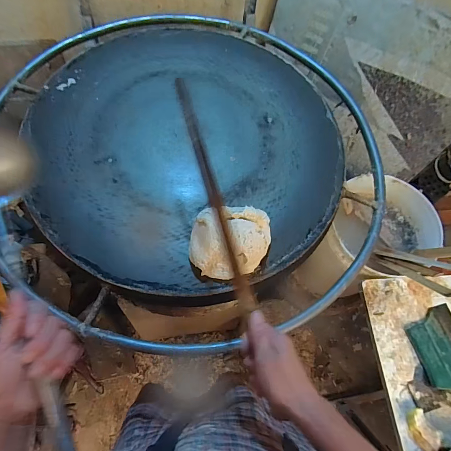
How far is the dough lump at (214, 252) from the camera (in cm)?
51.1
